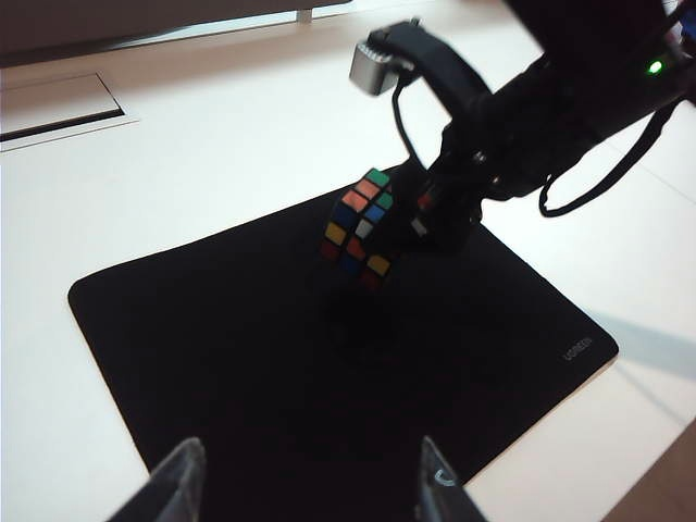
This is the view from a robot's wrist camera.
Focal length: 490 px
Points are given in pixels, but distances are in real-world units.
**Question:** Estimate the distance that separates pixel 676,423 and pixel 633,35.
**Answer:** Approximately 12.3 inches

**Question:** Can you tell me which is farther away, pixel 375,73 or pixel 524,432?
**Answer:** Pixel 524,432

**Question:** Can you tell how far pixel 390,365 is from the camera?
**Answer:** Approximately 15.0 inches

